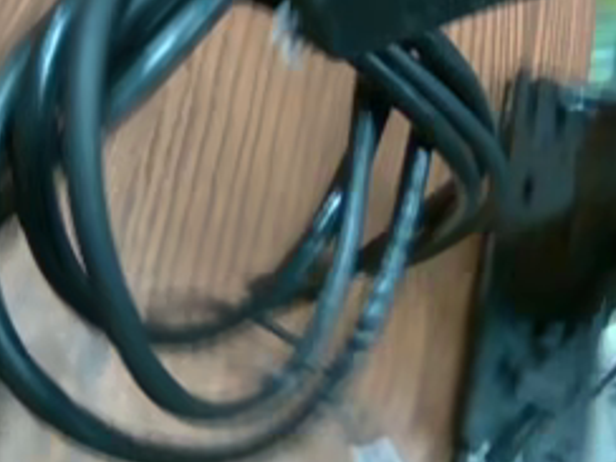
The spot at pixel (183,241) closer than the spot at pixel (342,119)? Answer yes or no. Answer: yes
Compute the depth of the spot at pixel (314,183) in camera coordinates. Round it. Tell me briefly. Answer: Its depth is about 48 cm.
Is the spot at pixel (559,278) located more distant from the camera compared to the spot at pixel (203,94)? Answer yes or no. Answer: no
Are the camera and the spot at pixel (526,286) less than 60 cm apart? Answer yes or no. Answer: yes
Tell me the distance between the spot at pixel (314,183) and the spot at pixel (183,241). Round it. Tell me briefly. Answer: roughly 9 cm
Estimate the distance from the camera to the spot at pixel (571,382). Round it. Tell me briefly. Answer: Roughly 45 cm from the viewpoint.
